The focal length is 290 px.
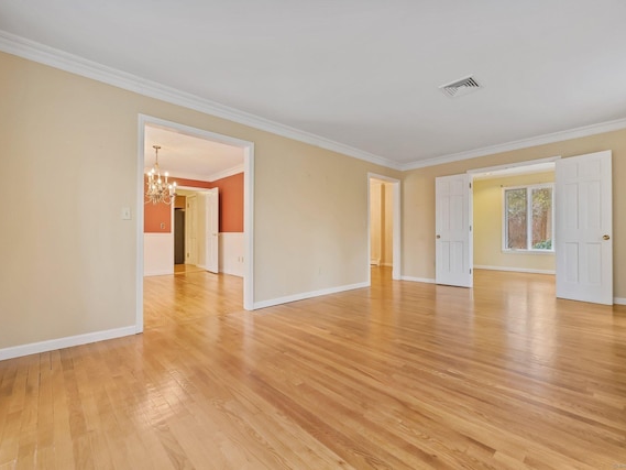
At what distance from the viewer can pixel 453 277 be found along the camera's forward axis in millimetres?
5721

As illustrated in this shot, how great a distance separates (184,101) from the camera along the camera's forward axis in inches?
133

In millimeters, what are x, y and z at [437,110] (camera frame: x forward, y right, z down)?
(3750, 1615, -1609)

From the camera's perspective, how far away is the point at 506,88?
10.3 feet

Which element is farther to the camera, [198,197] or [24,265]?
[198,197]

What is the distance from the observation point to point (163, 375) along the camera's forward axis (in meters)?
2.13

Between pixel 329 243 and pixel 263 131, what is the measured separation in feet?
6.94

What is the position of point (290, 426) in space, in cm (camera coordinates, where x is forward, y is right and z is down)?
(155, -11, 102)

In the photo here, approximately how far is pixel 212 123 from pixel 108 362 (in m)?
2.73

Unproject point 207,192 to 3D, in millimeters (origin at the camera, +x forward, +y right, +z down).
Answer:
(8192, -2929, -1190)

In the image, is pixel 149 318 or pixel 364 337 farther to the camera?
pixel 149 318

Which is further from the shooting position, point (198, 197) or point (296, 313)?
point (198, 197)

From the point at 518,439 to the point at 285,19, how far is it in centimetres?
298

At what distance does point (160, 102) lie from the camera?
3227 mm

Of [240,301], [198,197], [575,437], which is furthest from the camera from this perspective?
[198,197]

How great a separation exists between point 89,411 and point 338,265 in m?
3.97

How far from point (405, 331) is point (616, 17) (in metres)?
3.06

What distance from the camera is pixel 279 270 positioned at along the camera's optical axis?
4.34 m

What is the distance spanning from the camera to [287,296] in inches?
174

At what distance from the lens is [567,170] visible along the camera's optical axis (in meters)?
4.47

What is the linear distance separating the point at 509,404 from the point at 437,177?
16.6ft

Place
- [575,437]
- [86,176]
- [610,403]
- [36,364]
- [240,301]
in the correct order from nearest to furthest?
[575,437], [610,403], [36,364], [86,176], [240,301]

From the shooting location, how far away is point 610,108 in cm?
368
